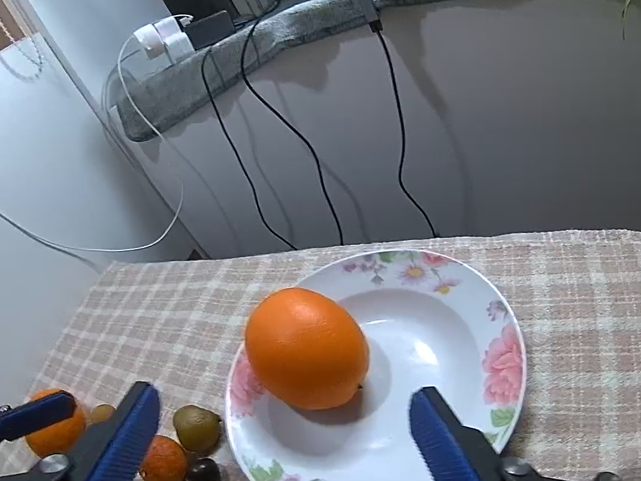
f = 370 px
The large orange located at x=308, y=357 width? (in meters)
0.07 meters
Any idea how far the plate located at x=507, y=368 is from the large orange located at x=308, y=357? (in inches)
4 inches
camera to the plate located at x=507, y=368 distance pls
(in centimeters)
16 centimeters
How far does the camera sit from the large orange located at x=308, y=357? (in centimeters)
19 centimeters
